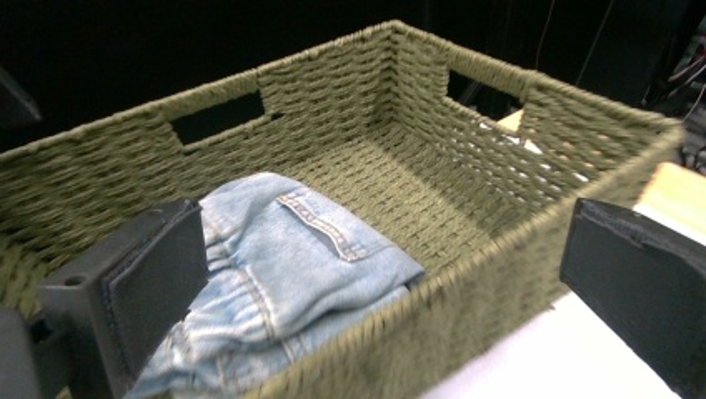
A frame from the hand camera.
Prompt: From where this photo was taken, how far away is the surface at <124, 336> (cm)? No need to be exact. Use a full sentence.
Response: In this image, the depth of the surface at <124, 336> is roughly 6 centimetres.

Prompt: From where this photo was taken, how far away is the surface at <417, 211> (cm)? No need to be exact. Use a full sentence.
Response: In this image, the depth of the surface at <417, 211> is roughly 32 centimetres.

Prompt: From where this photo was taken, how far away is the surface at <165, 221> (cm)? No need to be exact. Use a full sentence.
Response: In this image, the depth of the surface at <165, 221> is roughly 8 centimetres.

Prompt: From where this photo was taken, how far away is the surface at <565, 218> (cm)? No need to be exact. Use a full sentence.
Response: In this image, the depth of the surface at <565, 218> is roughly 16 centimetres.

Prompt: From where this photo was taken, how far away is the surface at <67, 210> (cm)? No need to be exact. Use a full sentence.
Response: In this image, the depth of the surface at <67, 210> is roughly 30 centimetres.

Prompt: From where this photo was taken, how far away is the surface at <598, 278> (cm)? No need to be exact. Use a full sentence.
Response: In this image, the depth of the surface at <598, 278> is roughly 8 centimetres.

